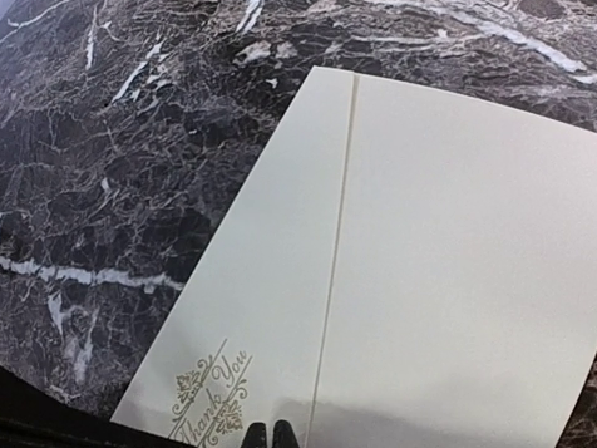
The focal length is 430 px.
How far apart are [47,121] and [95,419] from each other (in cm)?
20.3

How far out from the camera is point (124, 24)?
227 millimetres

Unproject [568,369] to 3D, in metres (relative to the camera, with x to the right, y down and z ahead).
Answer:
(0.061, 0.032, 0.080)

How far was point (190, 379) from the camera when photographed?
0.375 feet

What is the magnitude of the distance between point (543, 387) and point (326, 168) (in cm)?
8.3

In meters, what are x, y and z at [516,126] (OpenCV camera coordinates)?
(0.061, -0.027, 0.108)

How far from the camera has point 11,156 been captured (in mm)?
222

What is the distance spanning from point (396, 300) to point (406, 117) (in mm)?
55

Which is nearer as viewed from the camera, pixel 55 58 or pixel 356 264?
pixel 356 264

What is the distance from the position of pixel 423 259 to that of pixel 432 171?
25 millimetres

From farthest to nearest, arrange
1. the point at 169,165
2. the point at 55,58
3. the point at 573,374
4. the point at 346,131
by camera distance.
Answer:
the point at 55,58 > the point at 169,165 > the point at 346,131 > the point at 573,374

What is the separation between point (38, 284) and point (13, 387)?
108 mm

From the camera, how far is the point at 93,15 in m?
0.260

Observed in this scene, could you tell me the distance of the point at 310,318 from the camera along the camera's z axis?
109mm

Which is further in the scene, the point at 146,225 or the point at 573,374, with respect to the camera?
the point at 146,225

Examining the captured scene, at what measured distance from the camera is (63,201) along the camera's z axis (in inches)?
6.94

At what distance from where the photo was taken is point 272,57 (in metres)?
0.157

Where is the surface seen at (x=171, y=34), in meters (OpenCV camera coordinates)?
(-0.063, -0.096, 0.197)

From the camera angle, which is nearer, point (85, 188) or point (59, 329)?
point (59, 329)

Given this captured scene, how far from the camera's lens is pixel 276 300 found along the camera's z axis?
0.115 m

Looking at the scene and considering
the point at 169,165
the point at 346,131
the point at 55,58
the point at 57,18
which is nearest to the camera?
the point at 346,131

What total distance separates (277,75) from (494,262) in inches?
3.96

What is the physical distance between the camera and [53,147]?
0.659 ft
